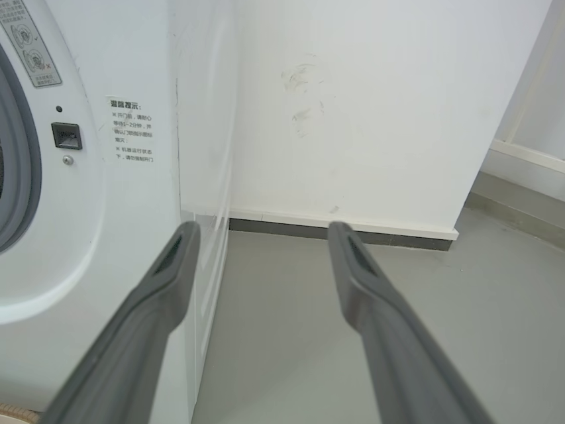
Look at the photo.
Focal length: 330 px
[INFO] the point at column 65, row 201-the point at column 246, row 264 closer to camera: point at column 65, row 201
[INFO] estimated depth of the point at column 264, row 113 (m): 0.861
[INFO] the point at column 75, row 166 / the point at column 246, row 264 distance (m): 0.661
